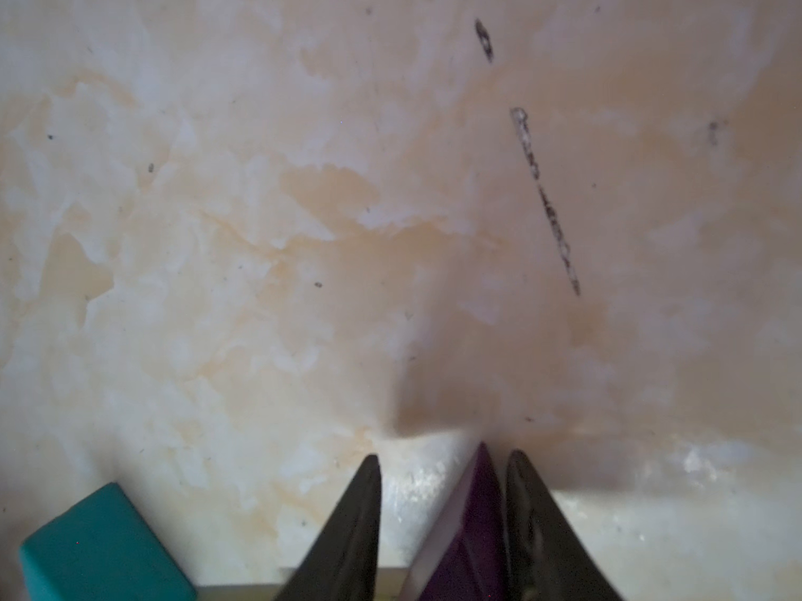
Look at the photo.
Operator: Quick one: lateral offset from the jaws to the purple triangular block at 473,526? (in cm) Digits only. Use signs: + is right.
Robot: +0.9
